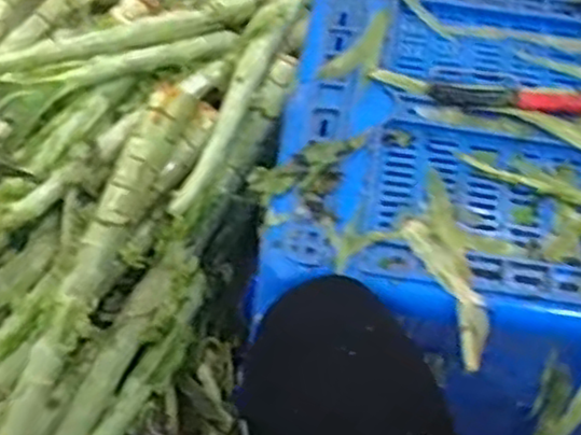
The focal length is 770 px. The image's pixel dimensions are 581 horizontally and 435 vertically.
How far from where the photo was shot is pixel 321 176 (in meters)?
0.675

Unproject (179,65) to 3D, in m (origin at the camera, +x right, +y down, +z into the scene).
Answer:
(-0.145, -0.199, 1.012)

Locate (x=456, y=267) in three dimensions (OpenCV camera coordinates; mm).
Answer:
(136, 41, 627)

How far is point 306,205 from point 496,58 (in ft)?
0.872

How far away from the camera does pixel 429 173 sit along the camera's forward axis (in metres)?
0.694

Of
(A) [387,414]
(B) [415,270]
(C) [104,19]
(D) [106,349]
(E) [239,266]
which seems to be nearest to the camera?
(A) [387,414]

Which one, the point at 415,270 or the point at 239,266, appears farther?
the point at 239,266

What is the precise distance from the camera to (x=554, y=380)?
68.9 centimetres

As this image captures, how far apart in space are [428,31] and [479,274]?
0.953ft

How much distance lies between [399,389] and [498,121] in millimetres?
292

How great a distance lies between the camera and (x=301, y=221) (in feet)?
2.141

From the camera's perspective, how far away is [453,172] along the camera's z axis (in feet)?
2.276

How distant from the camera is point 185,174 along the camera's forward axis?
3.021 ft

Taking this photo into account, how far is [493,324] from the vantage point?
64.0 cm

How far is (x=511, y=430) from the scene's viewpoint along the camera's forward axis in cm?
77.8

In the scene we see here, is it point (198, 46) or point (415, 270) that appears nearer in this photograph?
point (415, 270)

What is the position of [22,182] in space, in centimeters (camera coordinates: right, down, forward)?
(-30.0, -3.9, 87.2)

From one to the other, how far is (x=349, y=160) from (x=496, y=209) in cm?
13.7

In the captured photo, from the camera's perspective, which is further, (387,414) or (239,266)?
(239,266)

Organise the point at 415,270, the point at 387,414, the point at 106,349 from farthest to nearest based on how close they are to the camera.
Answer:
1. the point at 106,349
2. the point at 415,270
3. the point at 387,414

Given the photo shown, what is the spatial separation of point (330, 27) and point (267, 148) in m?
0.212

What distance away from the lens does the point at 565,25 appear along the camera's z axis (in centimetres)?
79.1

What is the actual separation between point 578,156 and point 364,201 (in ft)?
0.676
